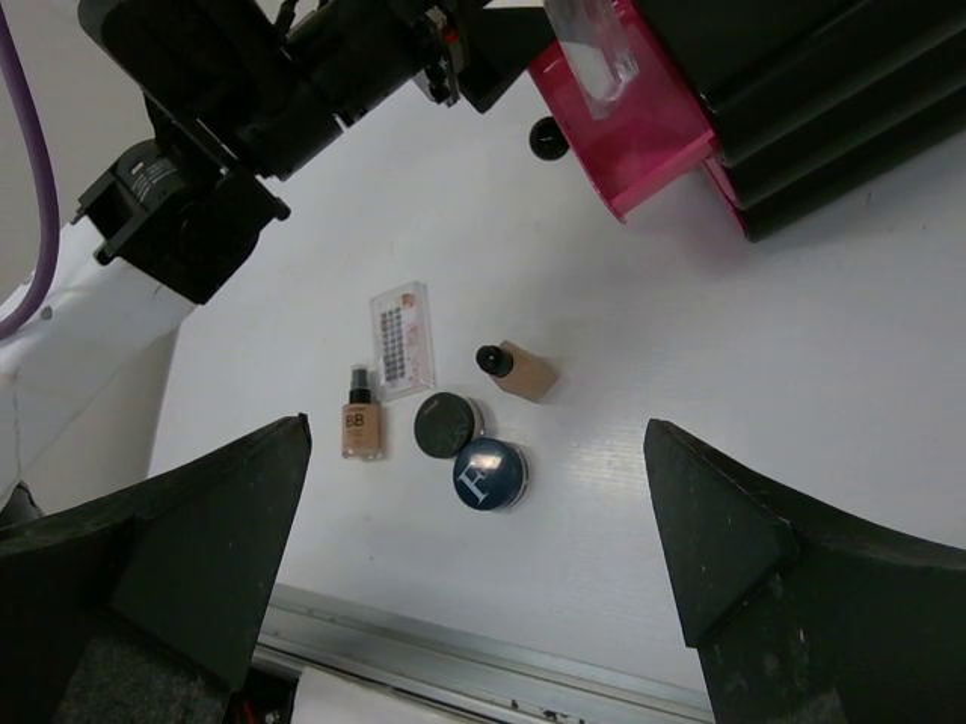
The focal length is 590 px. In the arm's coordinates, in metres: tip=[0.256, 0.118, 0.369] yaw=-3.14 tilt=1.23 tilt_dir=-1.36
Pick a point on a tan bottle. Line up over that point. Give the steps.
Tan bottle: at (518, 370)
Going straight down, the gripper lands at: (728, 506)
Gap right in the picture: about -0.140 m
Gap up in the picture: about 0.108 m
Picture right, in the arm's axes = (cos(yaw), sin(yaw)) = (cos(-3.14), sin(-3.14)) = (-1.000, -0.002)
Picture up, in the arm's axes = (-sin(yaw), cos(yaw)) = (0.002, -1.000)
Move = gap right * picture right + gap up * picture up = -0.140 * (-1.000, -0.002) + 0.108 * (0.002, -1.000) = (0.140, -0.108) m
Target = tip + move = (0.256, 0.118) + (0.140, -0.108) = (0.396, 0.010) m
Length of the move = sqrt(0.140^2 + (-0.108)^2) = 0.177 m
Lined up before moving (within 0.02 m)? 0.177 >= 0.02, so no
